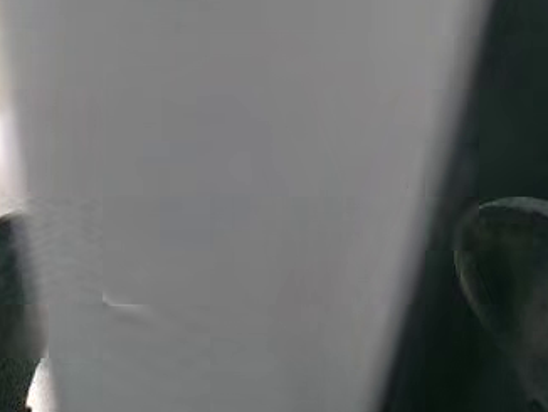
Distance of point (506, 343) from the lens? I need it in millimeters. 94
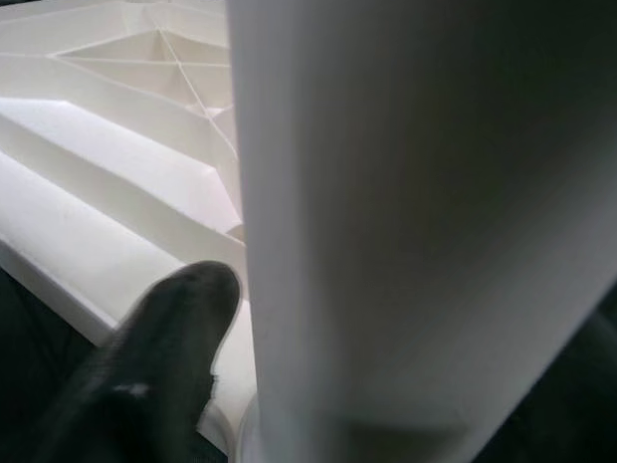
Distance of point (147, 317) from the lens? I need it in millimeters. 63
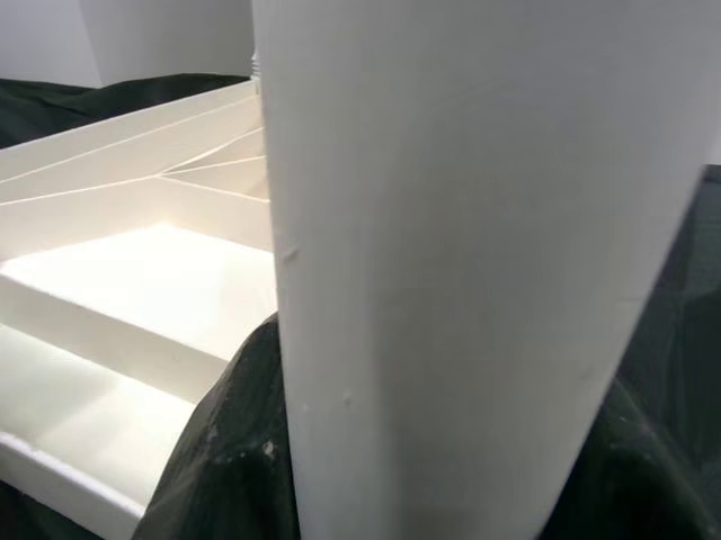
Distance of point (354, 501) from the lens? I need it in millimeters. 59
